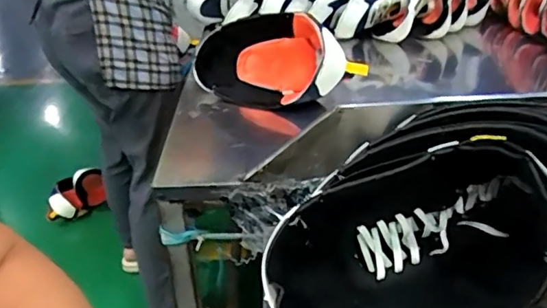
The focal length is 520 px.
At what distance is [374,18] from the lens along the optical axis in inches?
40.37

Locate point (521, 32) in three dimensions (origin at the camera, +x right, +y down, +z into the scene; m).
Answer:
(0.506, -0.247, 1.037)

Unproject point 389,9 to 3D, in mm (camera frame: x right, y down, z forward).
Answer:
(236, -294, 1040)

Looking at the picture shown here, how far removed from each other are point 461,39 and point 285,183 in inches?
27.96

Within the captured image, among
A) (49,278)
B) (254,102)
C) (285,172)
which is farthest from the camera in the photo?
(254,102)

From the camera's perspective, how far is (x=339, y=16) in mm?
1034

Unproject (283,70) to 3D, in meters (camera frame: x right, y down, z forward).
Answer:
(0.015, -0.129, 0.795)

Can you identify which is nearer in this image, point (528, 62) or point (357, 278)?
point (357, 278)

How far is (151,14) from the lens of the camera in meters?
1.086

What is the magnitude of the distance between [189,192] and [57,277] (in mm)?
278

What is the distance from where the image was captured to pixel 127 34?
107.8 cm

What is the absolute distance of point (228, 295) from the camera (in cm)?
145.5

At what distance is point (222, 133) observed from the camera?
33.19 inches

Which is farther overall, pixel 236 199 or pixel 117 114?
pixel 117 114

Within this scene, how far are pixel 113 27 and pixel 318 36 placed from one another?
516 millimetres

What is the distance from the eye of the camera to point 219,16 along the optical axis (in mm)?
1100

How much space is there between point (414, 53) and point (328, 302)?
76.2cm

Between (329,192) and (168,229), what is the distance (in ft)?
0.946

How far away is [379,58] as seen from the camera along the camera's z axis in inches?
41.88

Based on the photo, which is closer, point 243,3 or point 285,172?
point 285,172

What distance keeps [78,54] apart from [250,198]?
0.658 metres

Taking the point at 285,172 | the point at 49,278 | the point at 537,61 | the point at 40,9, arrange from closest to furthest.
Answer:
the point at 49,278
the point at 285,172
the point at 537,61
the point at 40,9

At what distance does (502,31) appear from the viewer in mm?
1076
